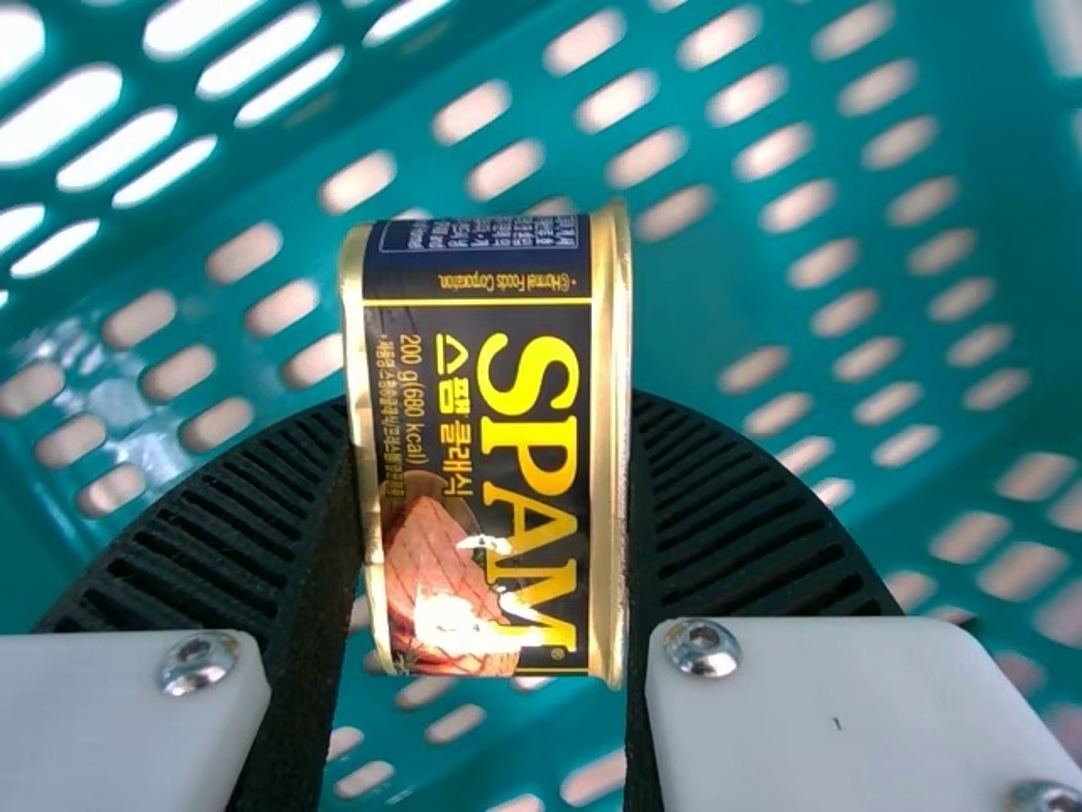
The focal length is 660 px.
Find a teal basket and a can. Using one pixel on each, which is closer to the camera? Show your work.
Teal basket: pixel (847, 176), depth ≈ 20.2 cm
Can: pixel (486, 325), depth ≈ 10.9 cm
Depths: 10.9 < 20.2
Answer: can
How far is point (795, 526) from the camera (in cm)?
9.1
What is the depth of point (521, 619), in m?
0.119
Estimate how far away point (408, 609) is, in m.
0.120
